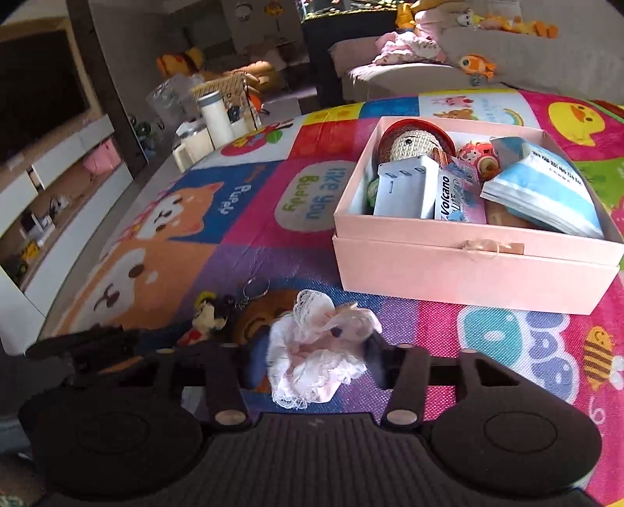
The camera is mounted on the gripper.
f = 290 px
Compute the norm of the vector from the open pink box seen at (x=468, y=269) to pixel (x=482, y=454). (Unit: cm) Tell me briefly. Roughly 13.5 cm.
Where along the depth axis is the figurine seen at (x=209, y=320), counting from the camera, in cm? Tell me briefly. 18.4 cm or so.
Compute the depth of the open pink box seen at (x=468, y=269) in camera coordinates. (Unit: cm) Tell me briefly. Around 15.6 cm.
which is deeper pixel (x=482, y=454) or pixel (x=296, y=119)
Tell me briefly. Probably pixel (x=296, y=119).
